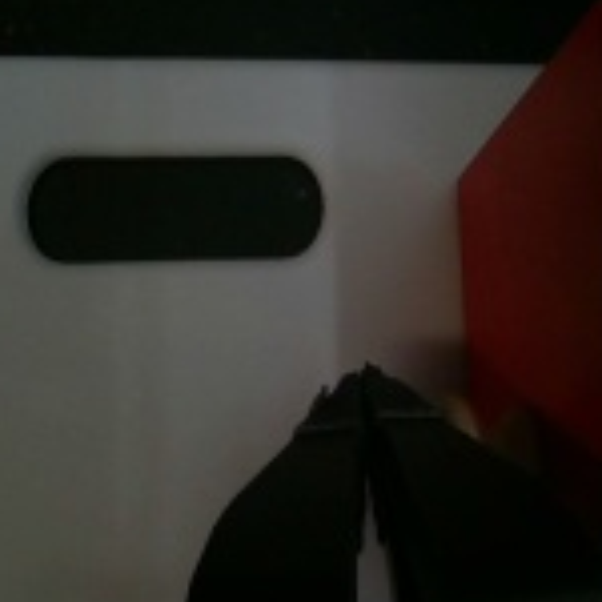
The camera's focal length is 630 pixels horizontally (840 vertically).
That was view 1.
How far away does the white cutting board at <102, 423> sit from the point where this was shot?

Roughly 18 centimeters.

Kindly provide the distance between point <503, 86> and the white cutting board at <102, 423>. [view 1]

Roughly 14 centimeters.

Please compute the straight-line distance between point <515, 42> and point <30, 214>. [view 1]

Roughly 15 centimeters.

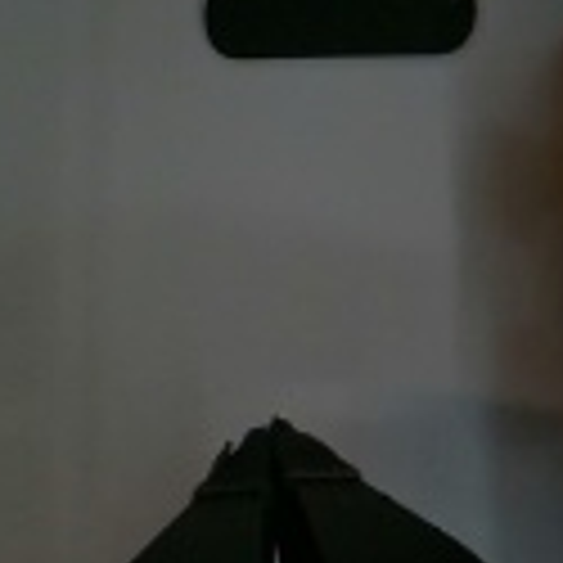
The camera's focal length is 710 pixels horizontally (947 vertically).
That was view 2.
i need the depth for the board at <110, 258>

Roughly 22 centimeters.

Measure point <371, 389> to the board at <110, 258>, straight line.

Roughly 9 centimeters.

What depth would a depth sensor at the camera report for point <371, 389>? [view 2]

Roughly 22 centimeters.

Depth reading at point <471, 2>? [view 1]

Roughly 20 centimeters.

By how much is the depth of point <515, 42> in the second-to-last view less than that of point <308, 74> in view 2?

4 centimeters.

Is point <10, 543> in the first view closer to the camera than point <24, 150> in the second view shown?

Yep.

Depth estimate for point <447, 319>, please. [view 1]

Roughly 19 centimeters.

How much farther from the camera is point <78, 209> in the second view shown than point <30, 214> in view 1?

4 centimeters.

